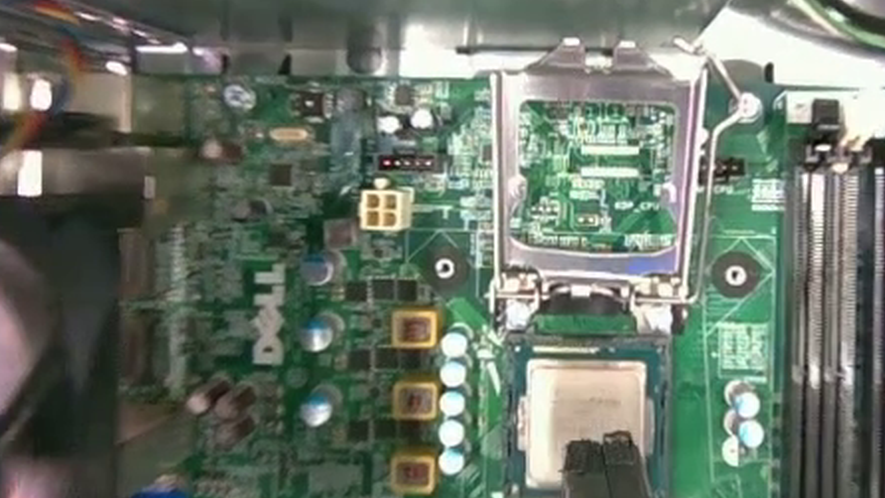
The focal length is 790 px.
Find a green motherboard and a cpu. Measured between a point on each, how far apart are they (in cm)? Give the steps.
Green motherboard: pixel (322, 274), depth ≈ 19.8 cm
Cpu: pixel (588, 403), depth ≈ 19.8 cm
Gap in the image plane ≈ 7.5 cm
Depth gap = 19.8 − 19.8 = 0.0 cm
Straight-line distance = √(gap in the image plane² + depth gap²) = √(7.5² + 0.0²) = 7.5 cm
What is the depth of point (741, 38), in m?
0.21
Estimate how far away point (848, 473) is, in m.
0.20
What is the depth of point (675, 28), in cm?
17.4
